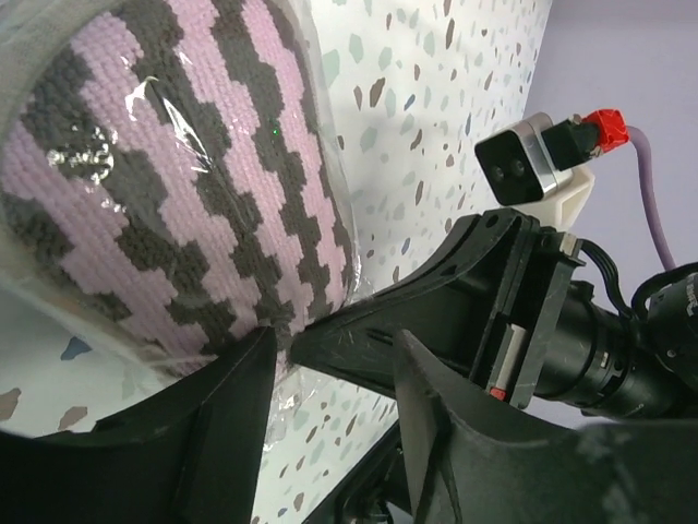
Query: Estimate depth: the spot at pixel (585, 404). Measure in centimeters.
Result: Roughly 22.0 centimeters
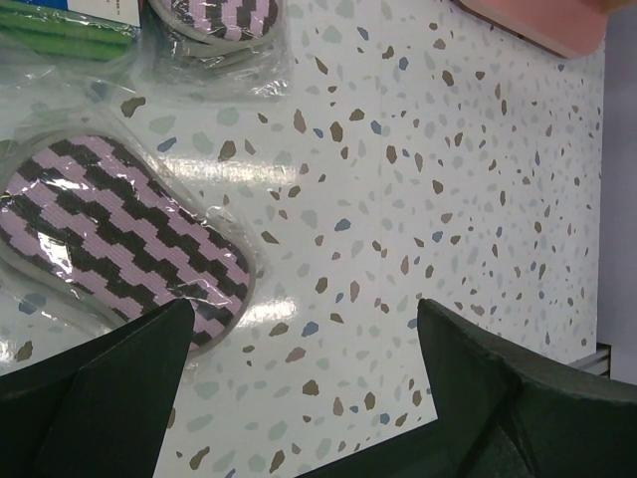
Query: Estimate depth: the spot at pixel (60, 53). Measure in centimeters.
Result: Roughly 23.1 centimeters
